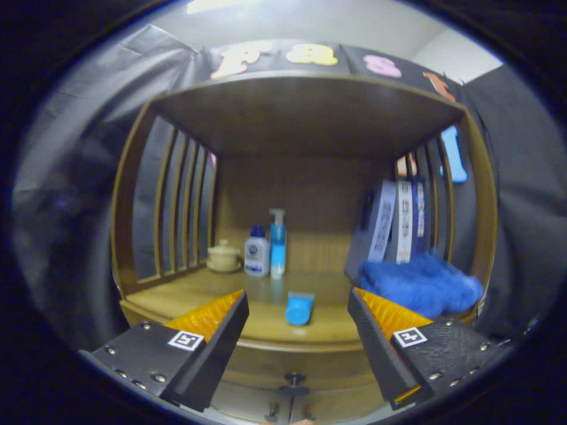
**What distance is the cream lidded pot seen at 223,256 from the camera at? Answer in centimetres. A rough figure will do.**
44 cm

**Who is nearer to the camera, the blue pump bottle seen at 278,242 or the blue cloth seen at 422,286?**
The blue cloth

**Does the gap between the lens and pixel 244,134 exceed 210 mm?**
Yes

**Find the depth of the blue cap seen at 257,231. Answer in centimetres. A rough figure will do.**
46 cm

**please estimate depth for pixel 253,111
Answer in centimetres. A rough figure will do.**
32 cm

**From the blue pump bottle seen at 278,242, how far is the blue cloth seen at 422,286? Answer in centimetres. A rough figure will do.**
34 cm

